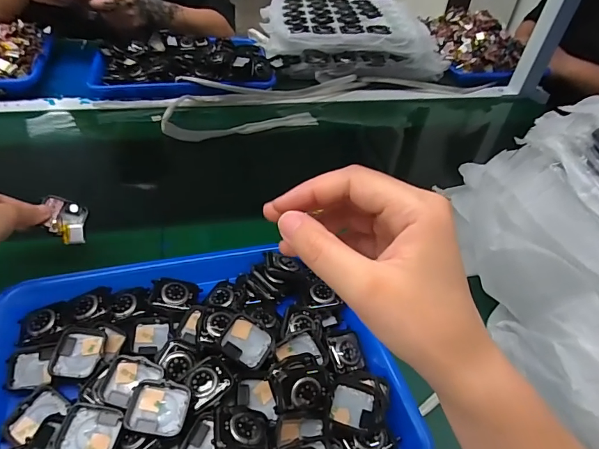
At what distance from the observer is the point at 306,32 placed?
2.522ft

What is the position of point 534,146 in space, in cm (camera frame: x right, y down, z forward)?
(19.8, -6.5, 34.5)

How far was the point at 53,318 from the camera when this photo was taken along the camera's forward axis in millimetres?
353

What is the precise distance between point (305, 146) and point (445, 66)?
1.15 meters

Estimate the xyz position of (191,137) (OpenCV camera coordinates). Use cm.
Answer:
(-17.0, -13.6, 64.5)

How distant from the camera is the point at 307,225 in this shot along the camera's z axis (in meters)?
0.20

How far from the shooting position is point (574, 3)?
707mm

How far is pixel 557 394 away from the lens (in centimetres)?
30.2

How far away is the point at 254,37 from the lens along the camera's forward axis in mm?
896

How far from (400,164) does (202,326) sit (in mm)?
1568

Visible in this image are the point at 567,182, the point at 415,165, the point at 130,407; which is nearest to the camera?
the point at 130,407

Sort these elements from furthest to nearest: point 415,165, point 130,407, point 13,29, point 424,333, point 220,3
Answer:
point 415,165 → point 220,3 → point 13,29 → point 130,407 → point 424,333

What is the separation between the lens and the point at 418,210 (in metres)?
0.19

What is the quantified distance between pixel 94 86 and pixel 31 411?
0.55 metres

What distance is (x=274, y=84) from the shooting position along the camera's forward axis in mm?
751

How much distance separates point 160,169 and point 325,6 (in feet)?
1.92

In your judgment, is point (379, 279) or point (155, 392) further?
point (155, 392)

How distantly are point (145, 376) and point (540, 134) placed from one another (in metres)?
0.38

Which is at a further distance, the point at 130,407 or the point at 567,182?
the point at 567,182

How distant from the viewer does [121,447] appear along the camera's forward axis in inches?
11.38

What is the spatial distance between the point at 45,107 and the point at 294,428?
655 millimetres

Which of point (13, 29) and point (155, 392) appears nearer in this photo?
point (155, 392)

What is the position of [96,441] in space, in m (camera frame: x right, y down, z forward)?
(-0.145, 0.155, 0.293)
